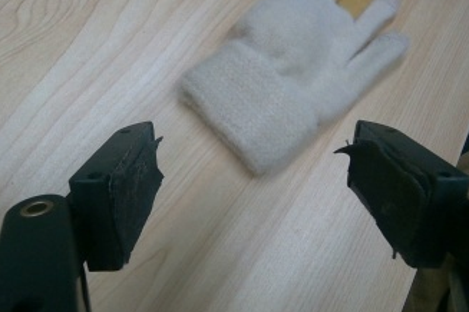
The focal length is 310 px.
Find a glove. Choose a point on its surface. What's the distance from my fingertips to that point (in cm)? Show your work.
Where the fingertips would meet: pixel (247, 135), depth ≈ 10.8 cm
Glove: pixel (287, 75), depth ≈ 18.9 cm
Forward = object depth - fingertip depth = 18.9 - 10.8 = 8.1 cm
Right of the fingertips ≈ 2.8 cm
Down from the fingertips ≈ -4.0 cm
Total distance = √(forward² + right² + down²) = √(8.1² + 2.8² + (-4.0)²) = 9.5 cm
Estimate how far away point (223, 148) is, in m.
0.183
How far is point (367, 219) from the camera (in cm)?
18.7
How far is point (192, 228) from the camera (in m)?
0.164
